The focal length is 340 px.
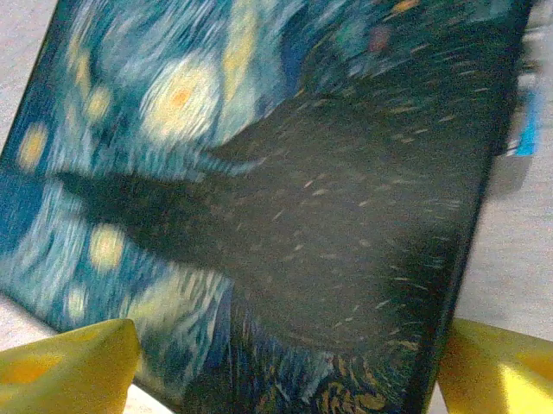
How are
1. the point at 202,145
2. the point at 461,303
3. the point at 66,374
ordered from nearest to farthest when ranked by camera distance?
the point at 66,374 → the point at 202,145 → the point at 461,303

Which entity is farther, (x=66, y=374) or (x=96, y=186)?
(x=96, y=186)

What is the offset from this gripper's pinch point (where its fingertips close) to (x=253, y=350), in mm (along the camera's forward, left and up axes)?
(-10, 7, 0)

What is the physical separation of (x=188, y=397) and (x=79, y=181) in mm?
82

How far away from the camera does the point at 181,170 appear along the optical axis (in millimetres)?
102

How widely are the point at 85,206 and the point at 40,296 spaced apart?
3.4cm

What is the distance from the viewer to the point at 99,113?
122mm

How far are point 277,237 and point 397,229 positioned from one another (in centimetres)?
2.9

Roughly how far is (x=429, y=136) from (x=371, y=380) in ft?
0.180

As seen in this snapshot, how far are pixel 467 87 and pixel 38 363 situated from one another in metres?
0.111

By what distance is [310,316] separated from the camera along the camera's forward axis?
7.9 centimetres

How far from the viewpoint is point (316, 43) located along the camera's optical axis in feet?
0.298

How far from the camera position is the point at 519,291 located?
0.133 meters

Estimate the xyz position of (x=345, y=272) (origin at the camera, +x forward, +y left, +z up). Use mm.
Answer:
(78, -15, -14)

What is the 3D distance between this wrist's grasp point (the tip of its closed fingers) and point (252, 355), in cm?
1.3

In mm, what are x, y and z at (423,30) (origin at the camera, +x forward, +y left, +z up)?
(80, -35, 43)

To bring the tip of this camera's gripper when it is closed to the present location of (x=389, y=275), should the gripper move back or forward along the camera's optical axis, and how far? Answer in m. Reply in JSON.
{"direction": "back", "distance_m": 0.019}

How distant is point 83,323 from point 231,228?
0.059m

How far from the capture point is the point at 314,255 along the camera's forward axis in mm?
81

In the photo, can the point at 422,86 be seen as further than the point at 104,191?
No

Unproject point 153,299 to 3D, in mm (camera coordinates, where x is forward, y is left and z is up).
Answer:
(97, 36, -26)

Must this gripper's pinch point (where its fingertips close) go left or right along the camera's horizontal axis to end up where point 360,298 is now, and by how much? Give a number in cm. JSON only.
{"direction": "right", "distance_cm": 1.7}

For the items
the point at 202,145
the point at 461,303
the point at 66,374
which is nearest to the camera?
the point at 66,374

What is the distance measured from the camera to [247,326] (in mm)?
84

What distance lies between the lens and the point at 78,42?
0.135 meters

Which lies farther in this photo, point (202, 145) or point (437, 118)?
point (202, 145)

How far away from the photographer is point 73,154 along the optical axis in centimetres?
12.4
